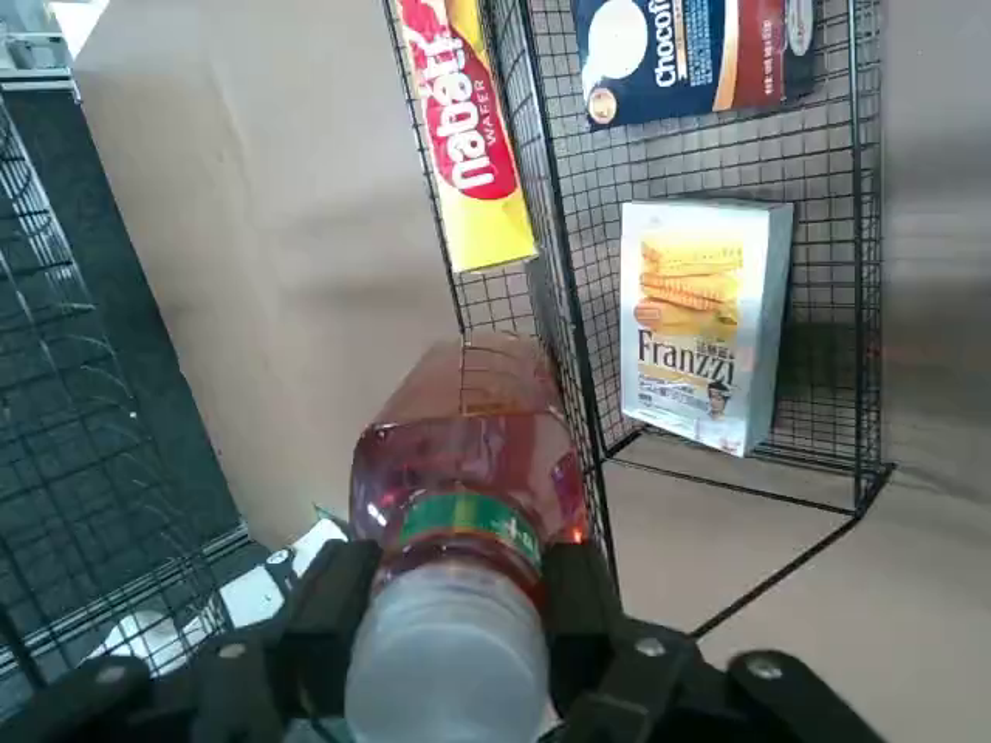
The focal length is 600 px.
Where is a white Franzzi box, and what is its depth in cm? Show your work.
Position in the image: (700, 318)
Edge pixels: (697, 441), (707, 202)
Size in the image = sqrt((707 - 697)^2 + (441 - 202)^2) = 239 px
Real size ≈ 15.8 cm
Depth = focal length * real size / size in the image = 600 * 15.8 / 239 = 39.7 cm
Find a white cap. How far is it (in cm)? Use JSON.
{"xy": [449, 660], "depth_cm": 10.0}
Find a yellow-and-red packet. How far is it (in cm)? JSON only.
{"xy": [465, 132], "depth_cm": 23.1}
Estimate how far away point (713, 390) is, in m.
0.387
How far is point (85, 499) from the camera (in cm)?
147.9
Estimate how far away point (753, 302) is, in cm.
34.7
